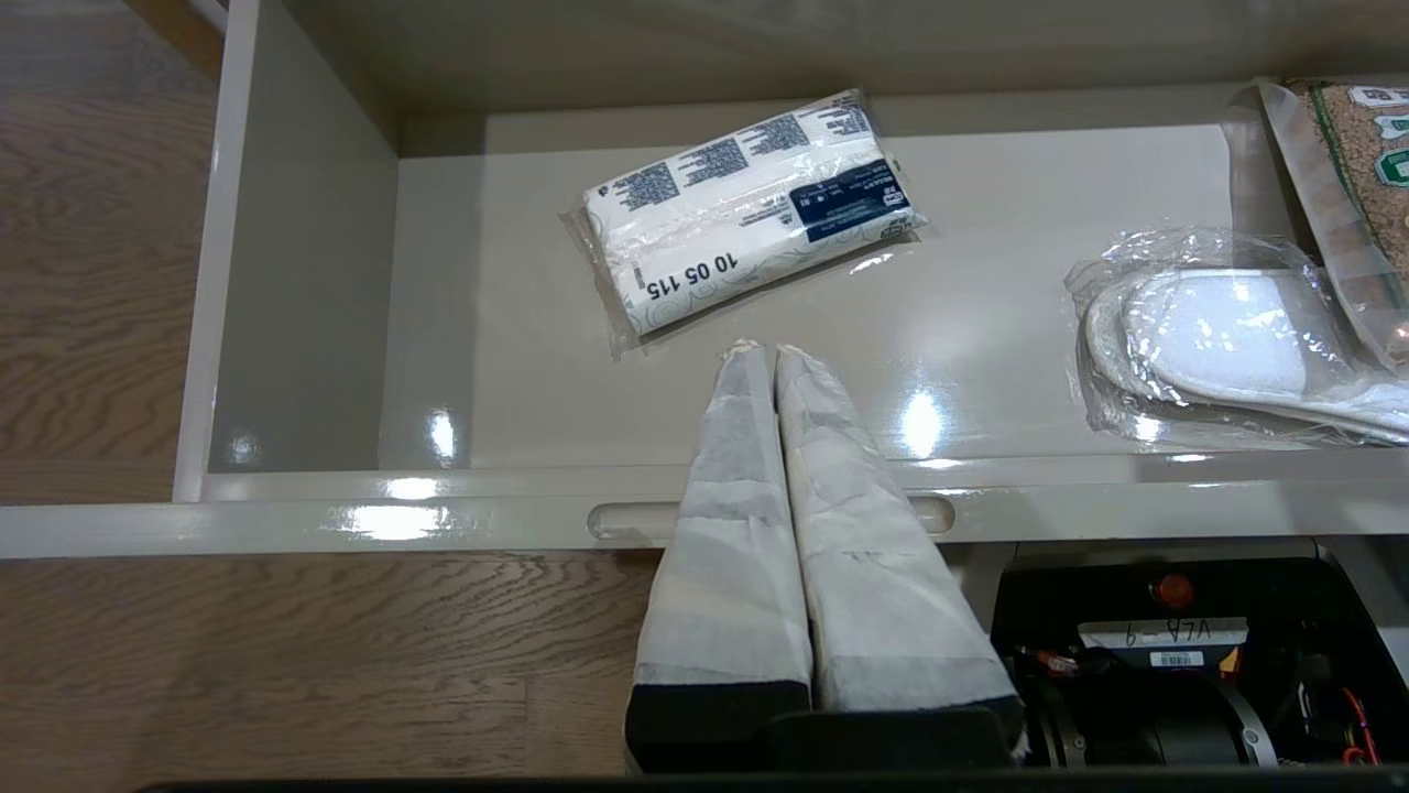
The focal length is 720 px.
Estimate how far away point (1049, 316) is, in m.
0.46
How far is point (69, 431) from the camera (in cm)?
89.0
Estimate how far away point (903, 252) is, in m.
0.47
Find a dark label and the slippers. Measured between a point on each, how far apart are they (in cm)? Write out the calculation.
Dark label: at (852, 202), depth: about 43.7 cm
Slippers: at (1222, 340), depth: about 42.1 cm
Difference in the image plane: about 23.2 cm
Depth difference = 43.7 - 42.1 = 1.6 cm
Straight-line distance = sqrt(difference in the image plane^2 + depth difference^2) = sqrt(23.2^2 + 1.6^2) = 23.3 cm
